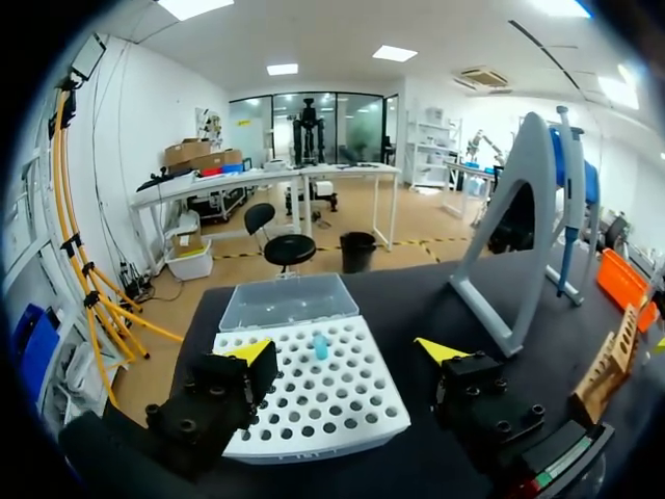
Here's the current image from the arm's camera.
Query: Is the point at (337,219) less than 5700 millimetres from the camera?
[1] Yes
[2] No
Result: 1
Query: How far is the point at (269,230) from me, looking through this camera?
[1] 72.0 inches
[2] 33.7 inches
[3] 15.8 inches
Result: 1
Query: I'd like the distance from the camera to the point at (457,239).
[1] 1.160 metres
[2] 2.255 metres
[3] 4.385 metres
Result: 2
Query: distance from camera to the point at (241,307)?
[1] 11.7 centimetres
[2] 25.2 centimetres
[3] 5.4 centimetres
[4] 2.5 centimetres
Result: 2
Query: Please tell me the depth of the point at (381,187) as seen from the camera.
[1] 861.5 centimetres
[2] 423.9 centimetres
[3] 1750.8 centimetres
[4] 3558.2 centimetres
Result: 2
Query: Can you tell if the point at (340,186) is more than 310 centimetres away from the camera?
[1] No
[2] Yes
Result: 2
